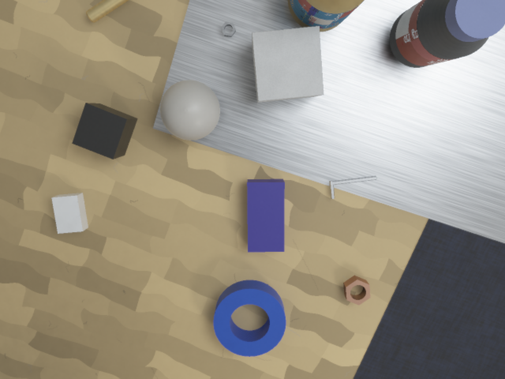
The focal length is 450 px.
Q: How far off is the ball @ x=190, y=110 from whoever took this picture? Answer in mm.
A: about 302 mm
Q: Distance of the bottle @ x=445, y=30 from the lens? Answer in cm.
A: about 25.9 cm
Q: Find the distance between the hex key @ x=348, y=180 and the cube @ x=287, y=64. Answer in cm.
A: about 10.8 cm
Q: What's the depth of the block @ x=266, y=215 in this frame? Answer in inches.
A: about 13.5 in
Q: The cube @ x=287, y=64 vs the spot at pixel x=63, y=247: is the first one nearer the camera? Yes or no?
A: yes
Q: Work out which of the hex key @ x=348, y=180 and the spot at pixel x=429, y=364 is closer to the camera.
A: the hex key @ x=348, y=180
